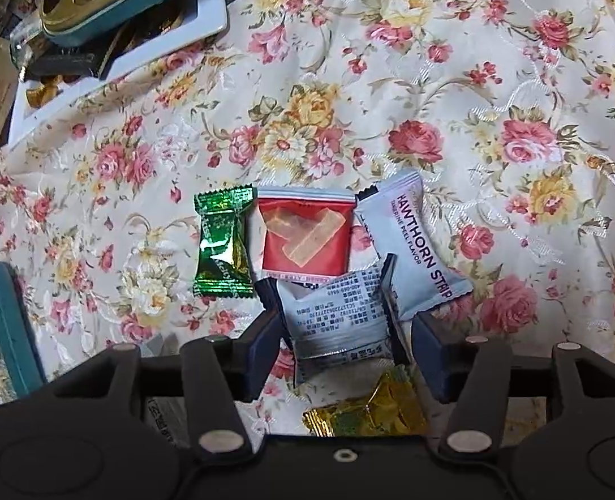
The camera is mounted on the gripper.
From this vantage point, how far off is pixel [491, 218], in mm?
179 mm
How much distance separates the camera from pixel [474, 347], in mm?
90 mm
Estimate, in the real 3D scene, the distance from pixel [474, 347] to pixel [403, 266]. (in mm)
87 mm
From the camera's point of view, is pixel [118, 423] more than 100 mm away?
no
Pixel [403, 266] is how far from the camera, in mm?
176 mm
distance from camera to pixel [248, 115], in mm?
230 mm
